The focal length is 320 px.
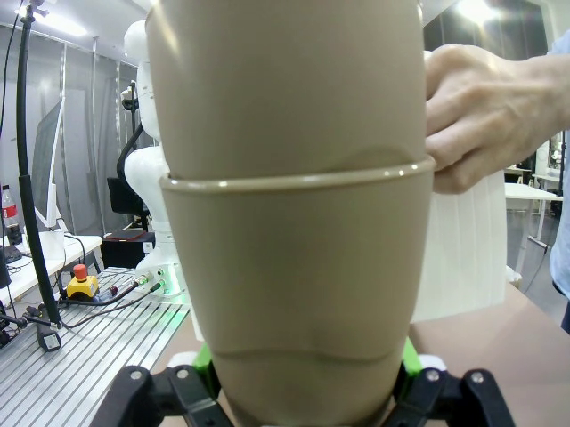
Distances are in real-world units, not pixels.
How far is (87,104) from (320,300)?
4.064 metres

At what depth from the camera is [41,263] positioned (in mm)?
456

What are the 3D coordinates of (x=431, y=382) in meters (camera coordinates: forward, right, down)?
(0.084, 0.045, 0.049)

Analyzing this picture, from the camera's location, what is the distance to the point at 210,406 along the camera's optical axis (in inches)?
2.99

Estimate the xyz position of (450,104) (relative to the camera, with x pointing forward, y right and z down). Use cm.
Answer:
(14.6, 8.7, -6.3)

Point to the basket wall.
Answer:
(468, 257)

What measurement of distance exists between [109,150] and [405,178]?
441.4cm

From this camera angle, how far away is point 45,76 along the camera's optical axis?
89.99 inches

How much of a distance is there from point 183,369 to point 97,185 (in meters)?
4.100

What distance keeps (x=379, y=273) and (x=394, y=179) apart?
0.070 feet

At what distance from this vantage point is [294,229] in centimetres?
6.2

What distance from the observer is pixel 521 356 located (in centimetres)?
31.3

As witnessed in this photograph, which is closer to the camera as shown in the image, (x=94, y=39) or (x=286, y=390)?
(x=286, y=390)

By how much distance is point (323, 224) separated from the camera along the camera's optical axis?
6.2 cm

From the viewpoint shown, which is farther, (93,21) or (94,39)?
(94,39)

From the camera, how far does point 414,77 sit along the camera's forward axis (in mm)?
60

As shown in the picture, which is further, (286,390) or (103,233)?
(103,233)

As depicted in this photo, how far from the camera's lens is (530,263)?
8.417 ft
